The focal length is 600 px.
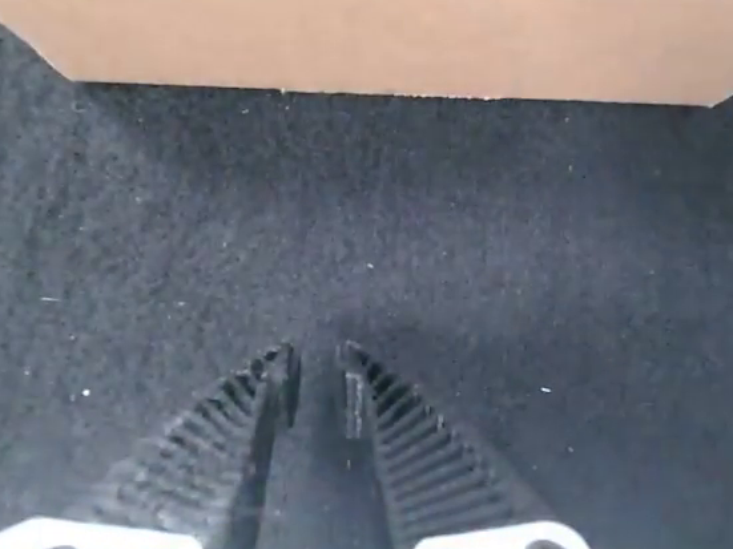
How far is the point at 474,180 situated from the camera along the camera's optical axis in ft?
0.503

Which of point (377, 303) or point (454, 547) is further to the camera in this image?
point (377, 303)

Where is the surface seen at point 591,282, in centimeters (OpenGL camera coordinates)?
(5.6, -0.2, -15.3)

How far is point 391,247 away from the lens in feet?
0.495

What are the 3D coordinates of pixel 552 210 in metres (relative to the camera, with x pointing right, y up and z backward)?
(0.047, 0.016, -0.154)

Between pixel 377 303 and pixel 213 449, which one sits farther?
pixel 377 303

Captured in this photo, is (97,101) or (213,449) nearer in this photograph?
(213,449)

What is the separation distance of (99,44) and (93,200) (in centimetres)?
3.6

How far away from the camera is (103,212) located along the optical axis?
0.146 meters

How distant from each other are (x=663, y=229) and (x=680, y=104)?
3.7 cm

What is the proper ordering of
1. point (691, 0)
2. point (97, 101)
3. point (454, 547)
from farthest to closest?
point (97, 101) → point (691, 0) → point (454, 547)

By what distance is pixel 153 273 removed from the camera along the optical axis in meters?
0.146

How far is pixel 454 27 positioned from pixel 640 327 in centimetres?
8.7

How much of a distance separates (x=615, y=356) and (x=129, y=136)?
134mm

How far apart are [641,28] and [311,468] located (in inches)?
4.74

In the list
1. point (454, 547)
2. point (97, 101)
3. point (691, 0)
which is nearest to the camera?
point (454, 547)

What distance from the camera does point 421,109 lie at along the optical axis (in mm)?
153

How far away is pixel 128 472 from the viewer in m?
0.090

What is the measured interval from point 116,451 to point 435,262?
0.087m

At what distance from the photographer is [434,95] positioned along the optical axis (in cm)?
15.2

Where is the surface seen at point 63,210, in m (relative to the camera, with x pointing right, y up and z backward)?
(-0.073, 0.015, -0.145)

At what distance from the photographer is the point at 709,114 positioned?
16.9cm

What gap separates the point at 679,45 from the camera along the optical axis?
131mm
